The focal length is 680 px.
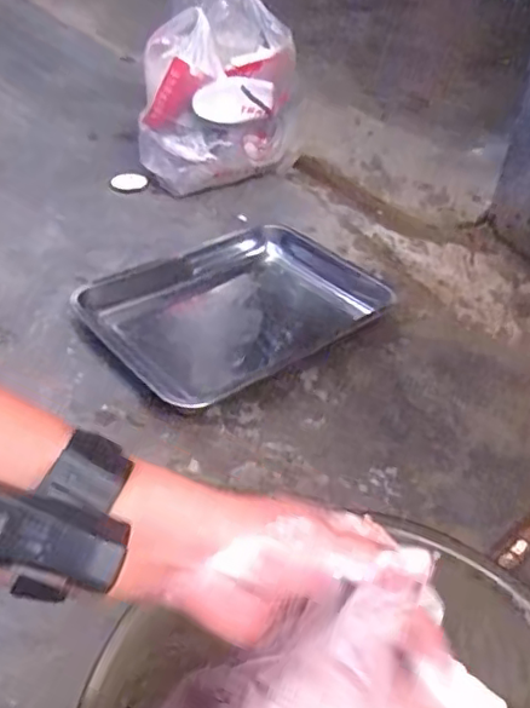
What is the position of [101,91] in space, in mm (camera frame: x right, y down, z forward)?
(-386, -618, 1563)

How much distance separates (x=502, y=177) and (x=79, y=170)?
0.755 metres

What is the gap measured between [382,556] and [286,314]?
2.080ft

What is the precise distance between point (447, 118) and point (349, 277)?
54.2 cm

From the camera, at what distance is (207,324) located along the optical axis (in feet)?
3.141

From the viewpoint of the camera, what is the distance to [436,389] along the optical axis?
2.874ft

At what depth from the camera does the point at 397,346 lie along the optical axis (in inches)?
37.27

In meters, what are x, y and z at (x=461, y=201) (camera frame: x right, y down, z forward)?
(0.350, -0.271, 1.199)

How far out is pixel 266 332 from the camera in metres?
0.956

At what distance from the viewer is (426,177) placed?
1262 mm

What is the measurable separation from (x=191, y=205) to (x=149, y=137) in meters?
0.135

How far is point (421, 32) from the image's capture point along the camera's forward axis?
1.714 m

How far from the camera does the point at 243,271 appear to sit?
1.041 meters

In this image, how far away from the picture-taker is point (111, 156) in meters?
1.280

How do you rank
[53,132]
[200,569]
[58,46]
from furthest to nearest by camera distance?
1. [58,46]
2. [53,132]
3. [200,569]

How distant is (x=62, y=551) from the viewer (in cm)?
29.8

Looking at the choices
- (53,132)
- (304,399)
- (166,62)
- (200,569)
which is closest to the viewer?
(200,569)

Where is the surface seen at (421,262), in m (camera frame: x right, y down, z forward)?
(0.249, -0.146, 1.076)

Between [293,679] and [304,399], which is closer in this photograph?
[293,679]

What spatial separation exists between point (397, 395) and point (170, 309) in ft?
1.117

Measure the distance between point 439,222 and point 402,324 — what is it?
11.98 inches

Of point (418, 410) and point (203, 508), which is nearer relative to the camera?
point (203, 508)

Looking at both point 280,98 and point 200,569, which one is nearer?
point 200,569
